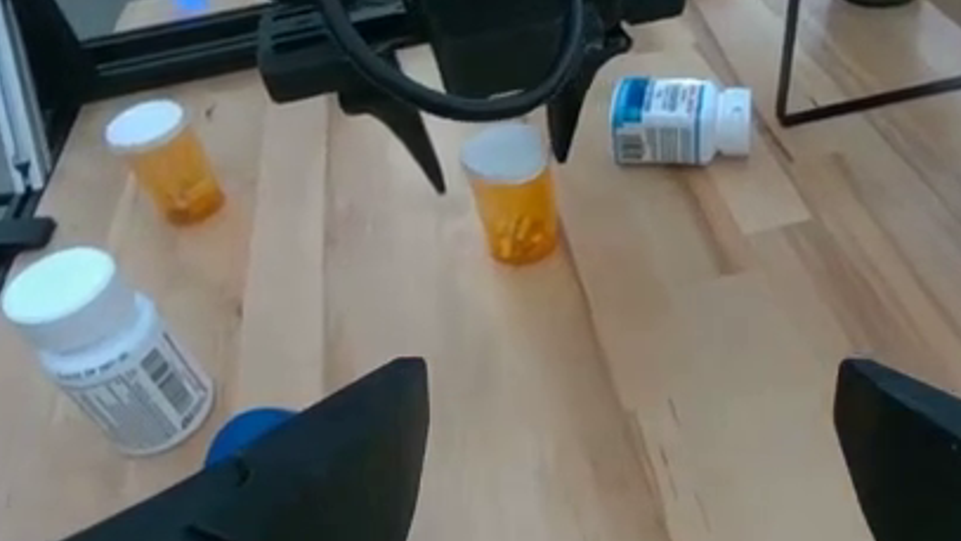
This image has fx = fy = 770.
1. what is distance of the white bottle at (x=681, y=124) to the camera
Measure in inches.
Maybe 17.5 inches.
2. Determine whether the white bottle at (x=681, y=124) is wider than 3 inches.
Nope
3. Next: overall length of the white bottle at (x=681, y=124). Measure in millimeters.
82 millimeters end to end.
